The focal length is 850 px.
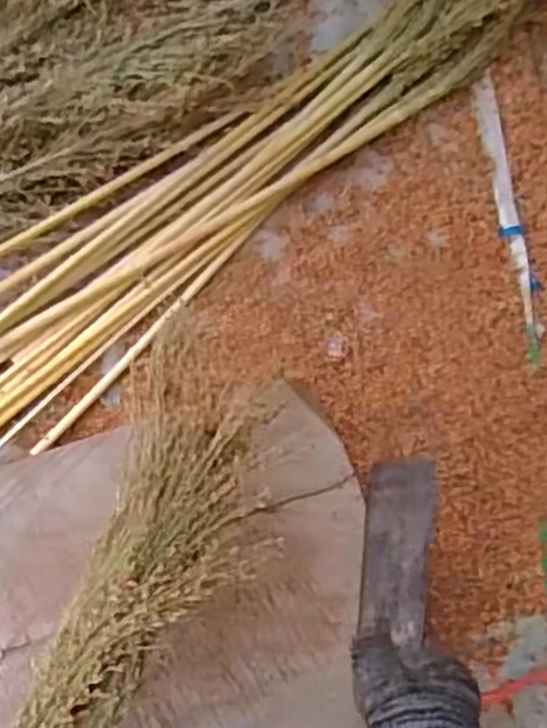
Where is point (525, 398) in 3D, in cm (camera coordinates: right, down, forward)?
(22.8, 3.4, 79.6)

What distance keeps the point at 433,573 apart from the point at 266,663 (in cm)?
17.2

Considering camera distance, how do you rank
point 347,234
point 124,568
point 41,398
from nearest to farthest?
point 124,568, point 41,398, point 347,234

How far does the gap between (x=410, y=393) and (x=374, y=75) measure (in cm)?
29.4

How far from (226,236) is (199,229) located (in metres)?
0.027

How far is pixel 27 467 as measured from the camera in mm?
669

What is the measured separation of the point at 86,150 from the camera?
2.398 ft

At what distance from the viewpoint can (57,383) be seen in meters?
0.720

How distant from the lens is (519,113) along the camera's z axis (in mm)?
895

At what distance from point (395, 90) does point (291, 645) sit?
51.6cm

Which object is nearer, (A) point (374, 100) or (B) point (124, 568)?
(B) point (124, 568)

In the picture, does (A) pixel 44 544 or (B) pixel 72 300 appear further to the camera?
(B) pixel 72 300

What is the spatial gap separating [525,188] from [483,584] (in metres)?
0.386

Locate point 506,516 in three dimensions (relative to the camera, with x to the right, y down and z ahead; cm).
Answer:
(20.8, 13.8, 76.6)

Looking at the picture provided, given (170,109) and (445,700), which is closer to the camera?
(445,700)

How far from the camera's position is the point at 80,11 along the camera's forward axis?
71.6cm

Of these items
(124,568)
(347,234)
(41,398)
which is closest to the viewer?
(124,568)

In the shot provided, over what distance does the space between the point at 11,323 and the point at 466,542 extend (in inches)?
17.08

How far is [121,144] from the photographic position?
74.4 centimetres

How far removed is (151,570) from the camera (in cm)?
51.8

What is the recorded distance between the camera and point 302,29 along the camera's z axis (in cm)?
85.0

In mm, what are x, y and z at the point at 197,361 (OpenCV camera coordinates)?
(-67, 0, 756)

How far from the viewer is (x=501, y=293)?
0.830 meters
